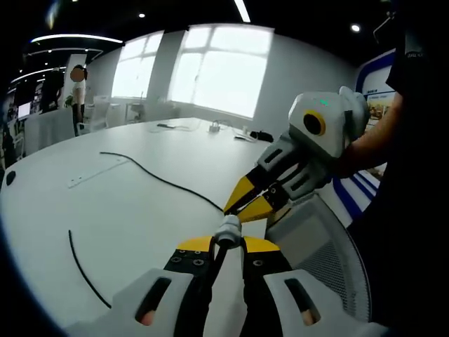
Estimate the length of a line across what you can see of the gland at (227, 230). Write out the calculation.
Physical size ≈ 1.8 cm
Opposite edges: (219, 227), (241, 235)
Size in the image = √((241 − 219)² + (235 − 227)²) = 23 px
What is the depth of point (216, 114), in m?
2.530
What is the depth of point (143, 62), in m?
2.577
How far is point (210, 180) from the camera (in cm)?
55.8
